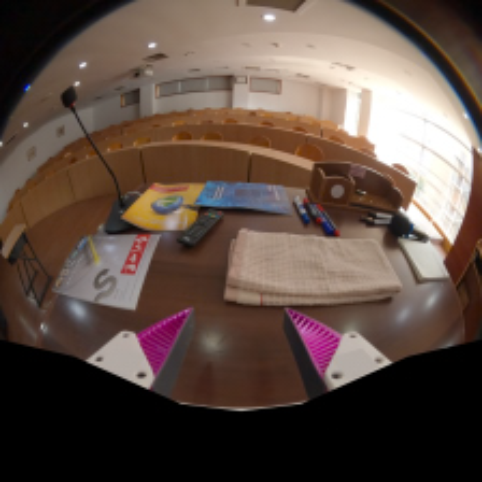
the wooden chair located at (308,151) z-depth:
228.9 centimetres
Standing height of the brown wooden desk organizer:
12.5 centimetres
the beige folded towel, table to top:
2.7 centimetres
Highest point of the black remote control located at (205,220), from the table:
2.0 centimetres
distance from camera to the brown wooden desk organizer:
53.0 centimetres
